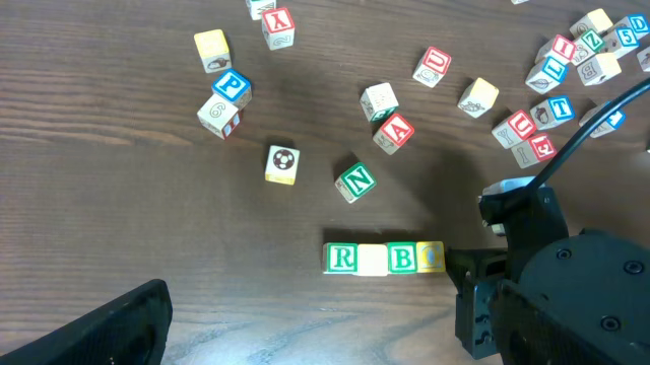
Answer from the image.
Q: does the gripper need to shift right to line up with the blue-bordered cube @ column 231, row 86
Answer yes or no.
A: No
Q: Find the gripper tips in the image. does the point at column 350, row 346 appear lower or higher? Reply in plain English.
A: The point at column 350, row 346 is lower in the image.
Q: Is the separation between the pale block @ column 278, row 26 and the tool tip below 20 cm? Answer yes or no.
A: No
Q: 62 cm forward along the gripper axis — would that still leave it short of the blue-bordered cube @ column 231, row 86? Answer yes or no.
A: No
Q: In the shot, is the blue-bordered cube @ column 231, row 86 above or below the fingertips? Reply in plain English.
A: The blue-bordered cube @ column 231, row 86 appears above the fingertips in the shot.
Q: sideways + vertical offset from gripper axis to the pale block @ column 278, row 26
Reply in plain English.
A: It's 5.4 cm left and 6.8 cm up.
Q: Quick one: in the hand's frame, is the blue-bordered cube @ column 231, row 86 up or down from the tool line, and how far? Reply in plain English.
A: The blue-bordered cube @ column 231, row 86 is 1.2 cm up.
